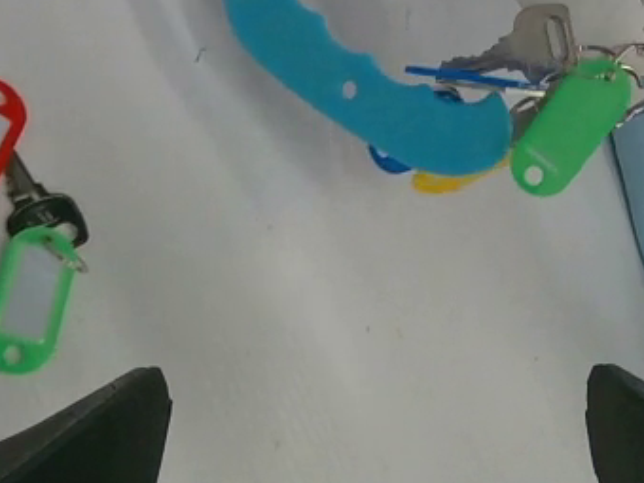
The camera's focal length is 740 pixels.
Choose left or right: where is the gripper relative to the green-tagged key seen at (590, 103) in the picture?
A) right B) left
B) left
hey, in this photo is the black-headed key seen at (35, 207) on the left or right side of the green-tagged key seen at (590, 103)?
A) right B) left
B) left
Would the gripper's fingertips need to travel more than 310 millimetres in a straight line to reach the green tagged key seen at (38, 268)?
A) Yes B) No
B) No
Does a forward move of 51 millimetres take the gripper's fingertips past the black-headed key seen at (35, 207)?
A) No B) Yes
A) No
